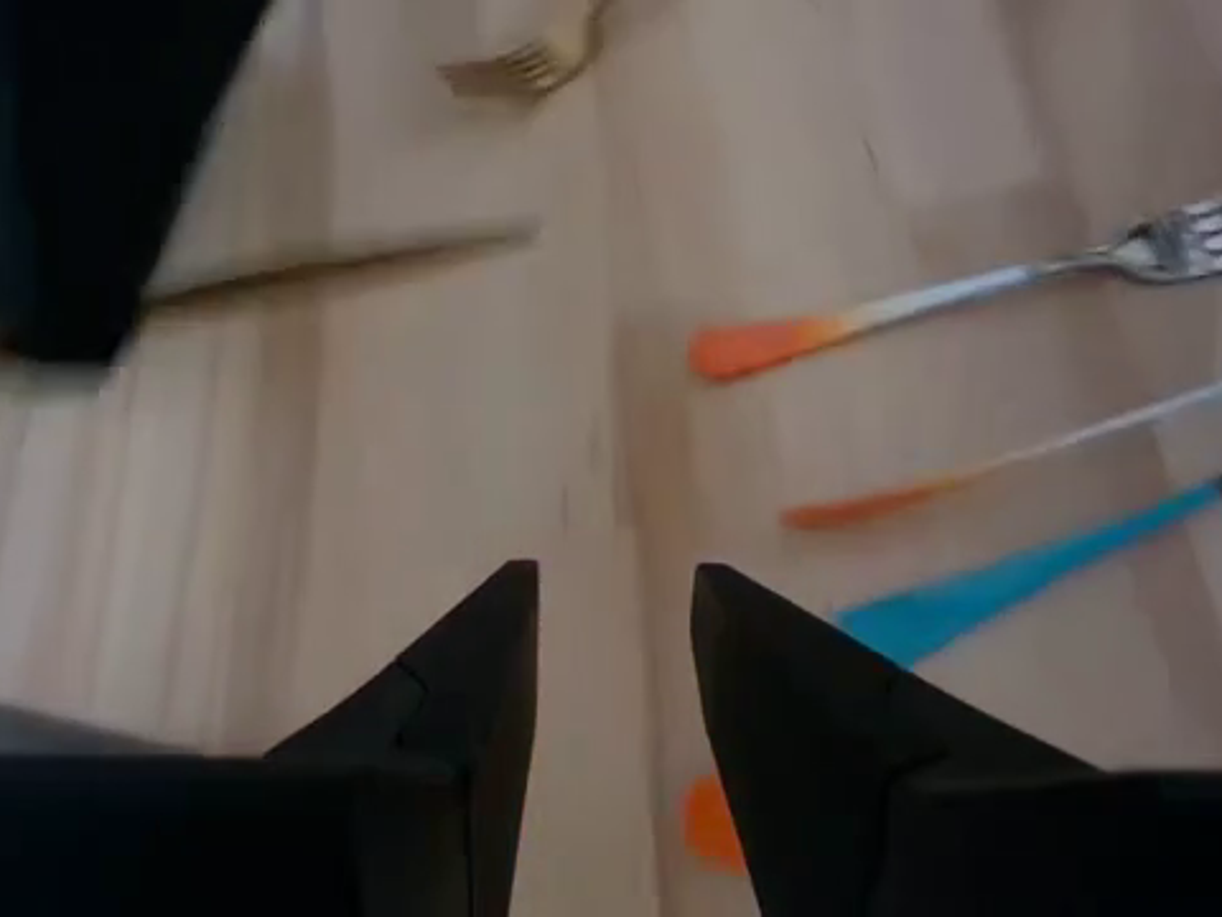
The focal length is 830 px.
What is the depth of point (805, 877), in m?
0.07
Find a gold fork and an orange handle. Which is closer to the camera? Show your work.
Gold fork: at (523, 75), depth ≈ 32.4 cm
Orange handle: at (737, 352), depth ≈ 25.4 cm
Compare the depths: 25.4 < 32.4
Closer to the camera: orange handle
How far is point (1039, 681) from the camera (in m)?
0.20
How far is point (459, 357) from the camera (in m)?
0.29
